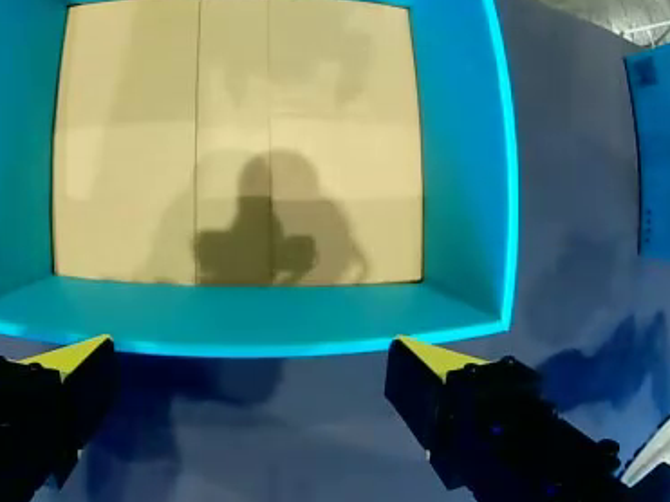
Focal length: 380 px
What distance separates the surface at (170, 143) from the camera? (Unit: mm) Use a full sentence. Seen from the camera, the surface at (170, 143) lies at a depth of 303 millimetres.
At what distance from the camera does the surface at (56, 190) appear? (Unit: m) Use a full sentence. In this image, the depth of the surface at (56, 190) is roughly 0.283 metres.
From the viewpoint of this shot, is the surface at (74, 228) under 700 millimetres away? yes
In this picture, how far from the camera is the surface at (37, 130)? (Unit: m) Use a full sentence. The estimated depth of the surface at (37, 130) from the camera is 0.245 metres.
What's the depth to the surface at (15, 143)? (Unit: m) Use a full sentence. The distance between the lens and the surface at (15, 143) is 0.215 metres.
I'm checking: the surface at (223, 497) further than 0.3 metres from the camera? yes
